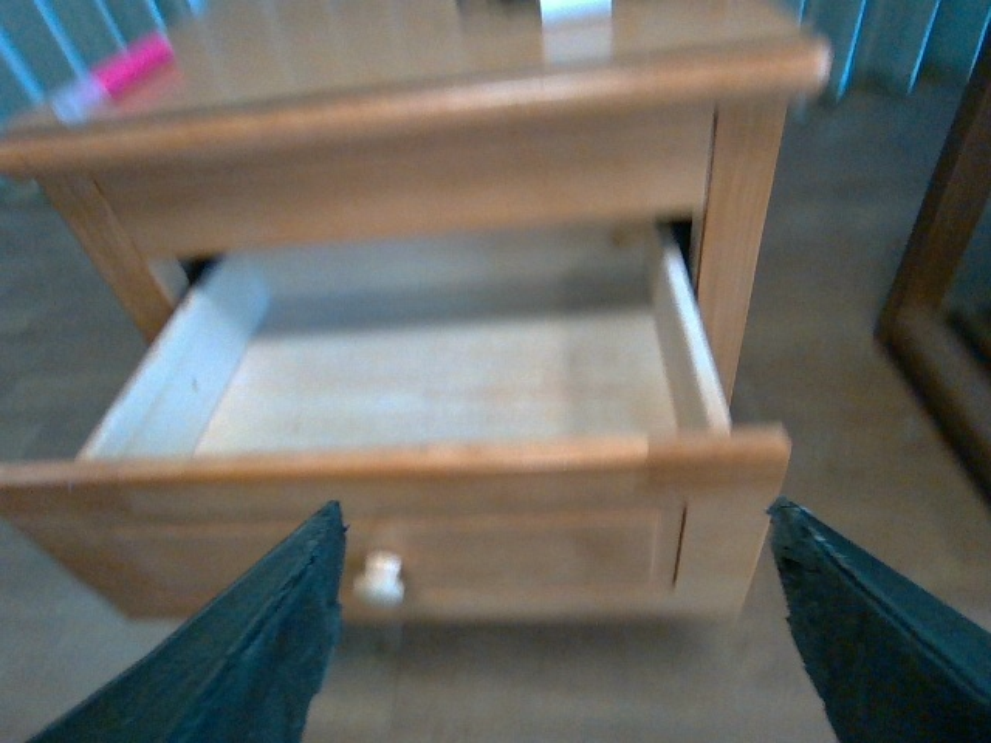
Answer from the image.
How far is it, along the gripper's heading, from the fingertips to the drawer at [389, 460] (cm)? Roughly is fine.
13 centimeters.
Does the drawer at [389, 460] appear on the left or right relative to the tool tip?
Left.
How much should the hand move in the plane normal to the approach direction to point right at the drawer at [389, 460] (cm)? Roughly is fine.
5 centimeters to the left / 9 centimeters down.
